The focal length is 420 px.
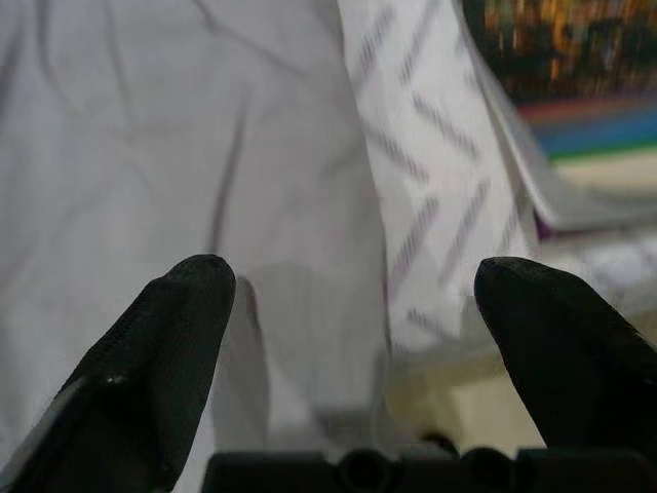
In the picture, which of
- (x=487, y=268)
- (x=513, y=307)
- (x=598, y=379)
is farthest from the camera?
(x=487, y=268)

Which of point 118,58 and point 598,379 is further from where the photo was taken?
point 118,58

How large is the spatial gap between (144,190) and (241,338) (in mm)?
56

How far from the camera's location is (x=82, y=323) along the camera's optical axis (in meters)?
0.125

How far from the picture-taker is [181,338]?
0.071 m

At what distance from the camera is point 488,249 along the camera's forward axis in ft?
0.417

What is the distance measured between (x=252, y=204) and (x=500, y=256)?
3.05 inches

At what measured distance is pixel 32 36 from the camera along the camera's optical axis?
0.464 feet

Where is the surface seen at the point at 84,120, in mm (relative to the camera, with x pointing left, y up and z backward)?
(82, 41, -141)

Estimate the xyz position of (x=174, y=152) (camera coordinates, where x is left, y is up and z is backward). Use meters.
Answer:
(0.050, 0.029, -0.135)

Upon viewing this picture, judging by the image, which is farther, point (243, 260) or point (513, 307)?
point (243, 260)

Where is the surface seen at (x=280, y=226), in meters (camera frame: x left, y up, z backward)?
(0.015, 0.005, -0.132)

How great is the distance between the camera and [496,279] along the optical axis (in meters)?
0.102

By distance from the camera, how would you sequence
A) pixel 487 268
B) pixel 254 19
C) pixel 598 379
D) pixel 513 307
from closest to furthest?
pixel 598 379 → pixel 513 307 → pixel 487 268 → pixel 254 19

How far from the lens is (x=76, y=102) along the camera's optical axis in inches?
5.62

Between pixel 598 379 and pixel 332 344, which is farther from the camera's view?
pixel 332 344

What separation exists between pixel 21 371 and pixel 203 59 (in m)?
0.112

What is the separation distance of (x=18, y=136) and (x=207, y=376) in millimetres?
115

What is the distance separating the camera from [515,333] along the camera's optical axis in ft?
0.296

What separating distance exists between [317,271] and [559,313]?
0.071 meters

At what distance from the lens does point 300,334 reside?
12.7 cm

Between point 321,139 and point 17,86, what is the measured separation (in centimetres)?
10.5

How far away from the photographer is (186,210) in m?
0.132
